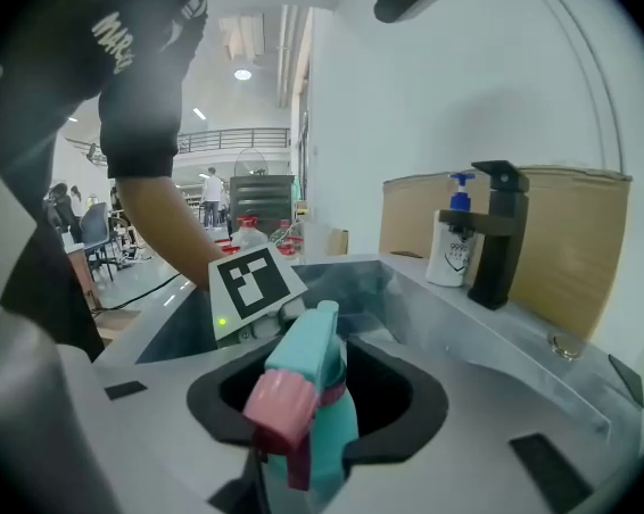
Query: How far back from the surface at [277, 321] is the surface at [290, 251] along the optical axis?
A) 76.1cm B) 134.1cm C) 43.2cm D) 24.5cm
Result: A
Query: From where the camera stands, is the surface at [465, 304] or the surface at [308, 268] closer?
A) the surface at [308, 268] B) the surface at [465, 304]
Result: B
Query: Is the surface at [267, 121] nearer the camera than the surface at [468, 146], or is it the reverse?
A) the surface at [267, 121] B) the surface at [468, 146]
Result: B
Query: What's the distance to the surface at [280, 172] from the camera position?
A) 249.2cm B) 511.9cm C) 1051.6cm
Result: B
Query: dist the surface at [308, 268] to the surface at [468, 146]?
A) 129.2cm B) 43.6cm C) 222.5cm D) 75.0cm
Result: B
